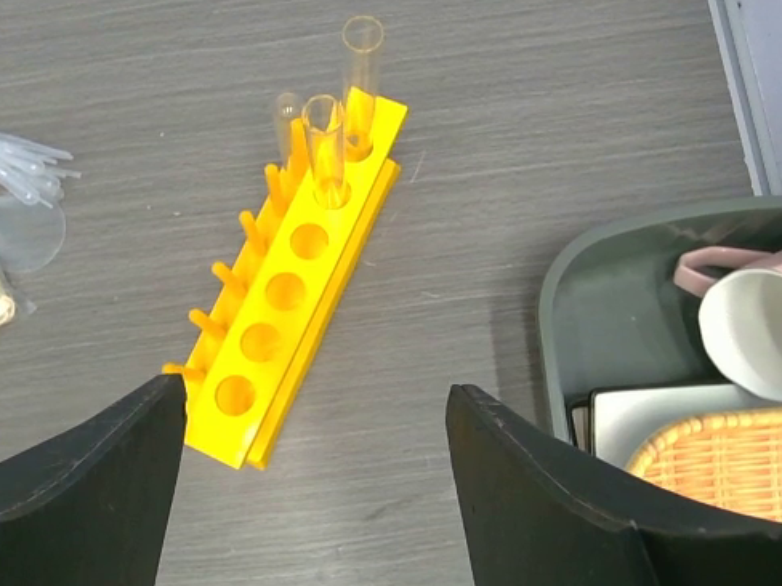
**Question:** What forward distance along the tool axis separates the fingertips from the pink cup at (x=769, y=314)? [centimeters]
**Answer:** 16.5 cm

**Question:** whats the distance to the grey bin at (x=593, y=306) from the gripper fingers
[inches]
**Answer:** 13.4 in

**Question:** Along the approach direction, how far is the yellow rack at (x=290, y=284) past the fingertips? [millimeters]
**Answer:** 161 mm

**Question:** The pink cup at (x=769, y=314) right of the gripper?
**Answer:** yes

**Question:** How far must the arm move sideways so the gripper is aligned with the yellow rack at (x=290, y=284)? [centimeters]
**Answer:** left 1.7 cm

